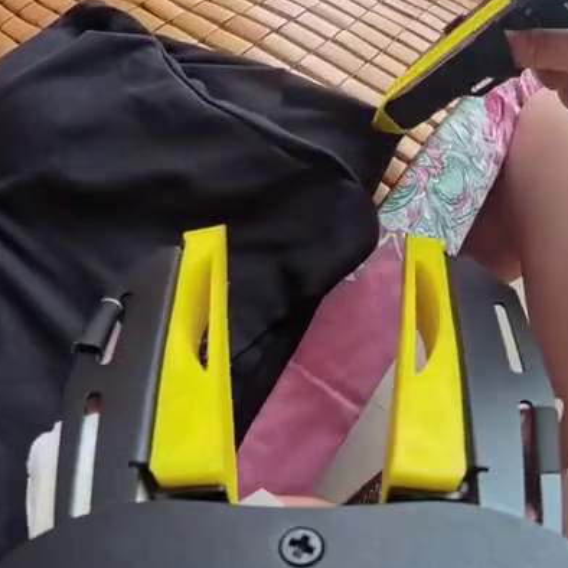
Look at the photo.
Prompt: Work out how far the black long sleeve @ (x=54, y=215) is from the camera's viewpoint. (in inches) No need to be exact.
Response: Roughly 9in

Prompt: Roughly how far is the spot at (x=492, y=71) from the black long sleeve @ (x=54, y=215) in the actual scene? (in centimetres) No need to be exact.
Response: Roughly 26cm

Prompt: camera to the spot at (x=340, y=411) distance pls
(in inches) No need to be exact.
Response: Roughly 10in

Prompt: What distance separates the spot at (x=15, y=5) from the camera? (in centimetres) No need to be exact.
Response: Roughly 31cm

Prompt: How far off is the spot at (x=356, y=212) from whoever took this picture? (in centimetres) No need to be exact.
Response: Roughly 23cm

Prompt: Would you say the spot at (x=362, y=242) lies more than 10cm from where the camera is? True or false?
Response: True

